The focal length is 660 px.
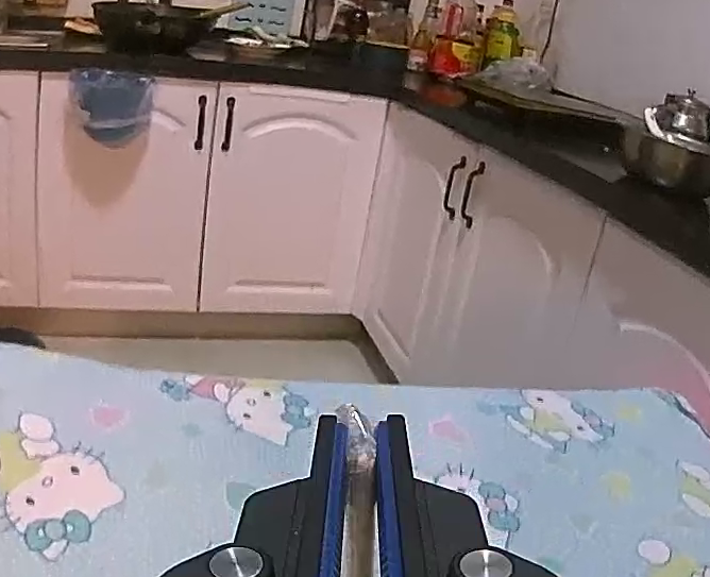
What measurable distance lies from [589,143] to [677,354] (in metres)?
0.457

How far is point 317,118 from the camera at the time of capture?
1.510 meters

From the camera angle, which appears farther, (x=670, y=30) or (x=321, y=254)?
(x=321, y=254)

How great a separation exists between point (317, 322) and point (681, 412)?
1.218 m

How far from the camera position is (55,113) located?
131.5cm

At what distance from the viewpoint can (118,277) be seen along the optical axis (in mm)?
1547

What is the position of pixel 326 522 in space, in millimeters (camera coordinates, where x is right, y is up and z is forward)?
(-4, -33, 88)

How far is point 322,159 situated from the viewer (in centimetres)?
155.6

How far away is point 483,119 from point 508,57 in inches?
29.70

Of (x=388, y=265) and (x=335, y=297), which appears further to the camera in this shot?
(x=335, y=297)

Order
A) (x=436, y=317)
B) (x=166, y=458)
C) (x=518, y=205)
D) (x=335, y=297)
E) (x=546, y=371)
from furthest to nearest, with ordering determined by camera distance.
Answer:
(x=335, y=297)
(x=436, y=317)
(x=518, y=205)
(x=546, y=371)
(x=166, y=458)

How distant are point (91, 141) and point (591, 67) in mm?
1298

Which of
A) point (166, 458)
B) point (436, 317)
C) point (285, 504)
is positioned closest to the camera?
point (285, 504)

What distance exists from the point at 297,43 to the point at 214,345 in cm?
90.7

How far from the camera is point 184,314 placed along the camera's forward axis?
164.5 centimetres

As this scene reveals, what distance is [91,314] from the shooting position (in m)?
1.566

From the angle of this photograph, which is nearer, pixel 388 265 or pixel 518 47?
pixel 388 265

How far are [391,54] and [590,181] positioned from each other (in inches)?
41.79

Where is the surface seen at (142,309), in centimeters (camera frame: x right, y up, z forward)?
(-53.7, -5.4, 160.3)

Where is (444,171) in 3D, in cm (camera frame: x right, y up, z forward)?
(18.0, 23.4, 129.4)

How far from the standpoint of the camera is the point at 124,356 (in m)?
1.547

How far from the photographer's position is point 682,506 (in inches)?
18.90

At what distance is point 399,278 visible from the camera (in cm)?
150.9
